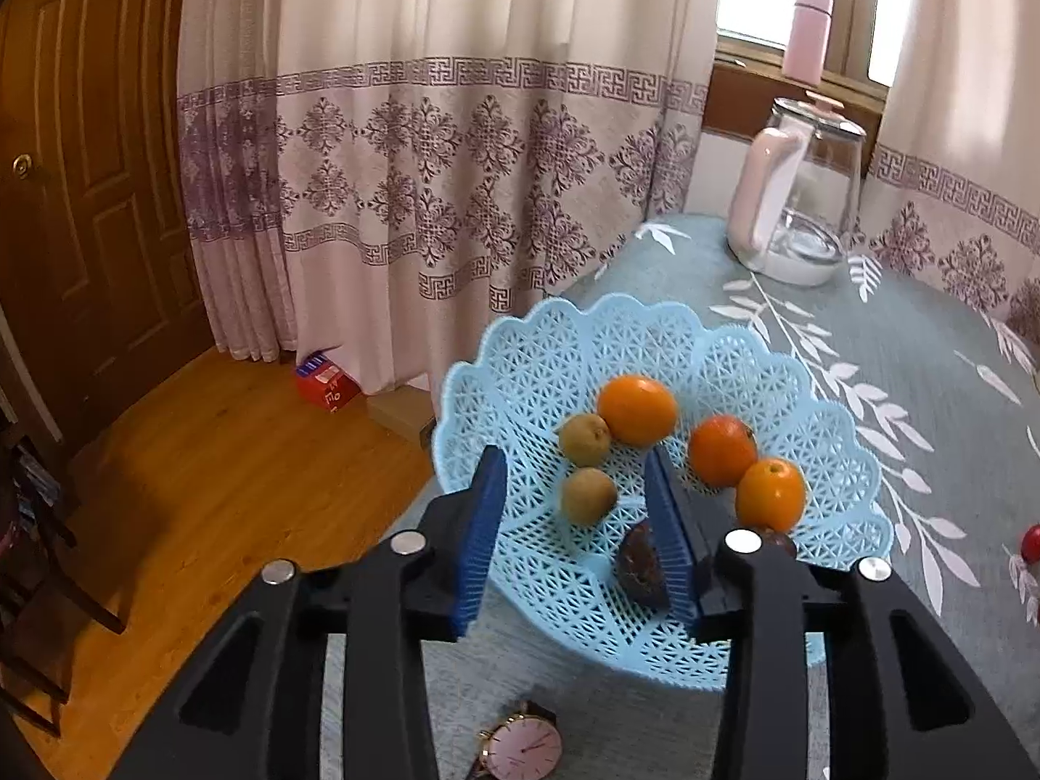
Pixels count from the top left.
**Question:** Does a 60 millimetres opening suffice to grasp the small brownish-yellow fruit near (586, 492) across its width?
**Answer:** Yes

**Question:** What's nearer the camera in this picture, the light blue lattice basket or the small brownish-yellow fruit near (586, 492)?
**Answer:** small brownish-yellow fruit

